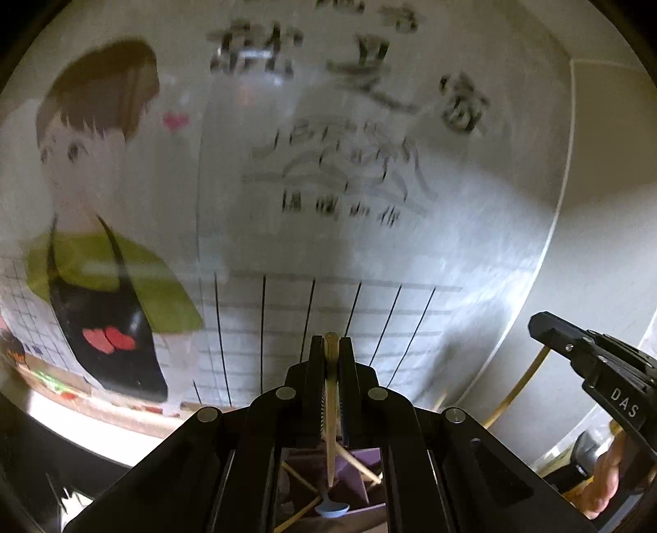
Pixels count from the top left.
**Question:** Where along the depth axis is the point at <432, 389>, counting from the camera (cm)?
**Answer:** about 34.4 cm

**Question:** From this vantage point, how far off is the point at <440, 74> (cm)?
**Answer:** about 13.9 cm

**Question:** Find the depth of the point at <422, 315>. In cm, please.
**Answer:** about 25.6 cm

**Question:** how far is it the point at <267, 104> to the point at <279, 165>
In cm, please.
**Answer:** about 4.6 cm

